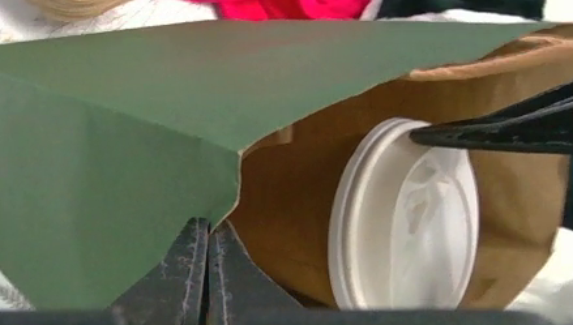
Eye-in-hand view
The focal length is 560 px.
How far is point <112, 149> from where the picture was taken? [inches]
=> 6.4 inches
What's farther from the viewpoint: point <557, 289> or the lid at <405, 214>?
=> point <557, 289>
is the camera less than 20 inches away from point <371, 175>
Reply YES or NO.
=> YES
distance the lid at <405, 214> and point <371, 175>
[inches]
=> 1.0 inches
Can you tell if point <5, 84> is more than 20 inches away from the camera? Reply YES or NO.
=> NO
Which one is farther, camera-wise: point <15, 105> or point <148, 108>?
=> point <15, 105>
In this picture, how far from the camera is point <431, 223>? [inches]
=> 9.3 inches
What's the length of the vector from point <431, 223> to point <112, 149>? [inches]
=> 5.3 inches
